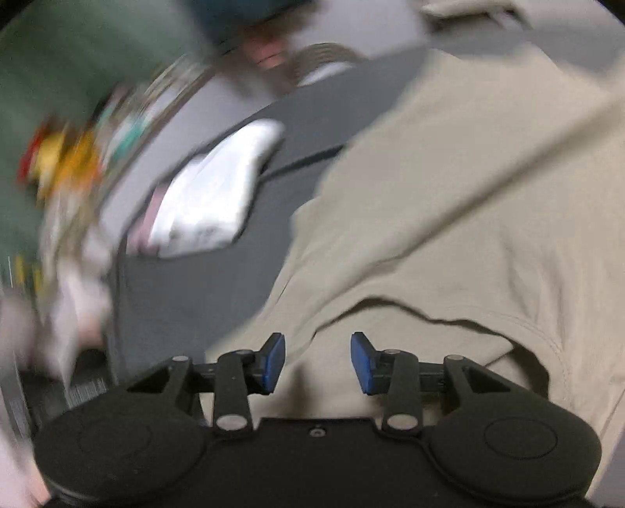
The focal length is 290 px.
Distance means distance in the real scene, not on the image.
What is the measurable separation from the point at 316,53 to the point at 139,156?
1.08 metres

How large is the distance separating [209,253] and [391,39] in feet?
4.98

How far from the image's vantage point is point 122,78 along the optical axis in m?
0.99

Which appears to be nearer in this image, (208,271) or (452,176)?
(452,176)

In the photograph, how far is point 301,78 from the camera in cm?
135.0

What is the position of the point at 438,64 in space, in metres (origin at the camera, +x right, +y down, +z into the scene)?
(0.161, -0.279, 0.294)

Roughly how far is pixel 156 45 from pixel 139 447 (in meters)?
1.50

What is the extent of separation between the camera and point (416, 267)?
7.36 inches

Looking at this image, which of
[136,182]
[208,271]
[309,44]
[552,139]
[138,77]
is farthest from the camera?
[309,44]

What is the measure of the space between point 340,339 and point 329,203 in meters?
0.13

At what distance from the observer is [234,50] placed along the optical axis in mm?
1189

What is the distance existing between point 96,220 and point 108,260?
0.420ft

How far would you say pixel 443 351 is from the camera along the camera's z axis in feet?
0.49

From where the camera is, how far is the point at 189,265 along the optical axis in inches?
14.71

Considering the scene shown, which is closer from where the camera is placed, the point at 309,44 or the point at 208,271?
the point at 208,271

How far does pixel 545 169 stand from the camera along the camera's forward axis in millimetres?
159

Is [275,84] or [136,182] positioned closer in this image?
[136,182]

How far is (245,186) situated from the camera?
345 millimetres

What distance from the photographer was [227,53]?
2.994 feet

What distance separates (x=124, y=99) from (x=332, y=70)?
1.08 m

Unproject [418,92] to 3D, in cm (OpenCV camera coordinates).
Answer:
(11.3, -20.3, 27.1)

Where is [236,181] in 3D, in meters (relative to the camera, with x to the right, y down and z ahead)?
(-0.103, -0.113, 0.345)

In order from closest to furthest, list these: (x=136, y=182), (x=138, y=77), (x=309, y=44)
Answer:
(x=136, y=182)
(x=138, y=77)
(x=309, y=44)
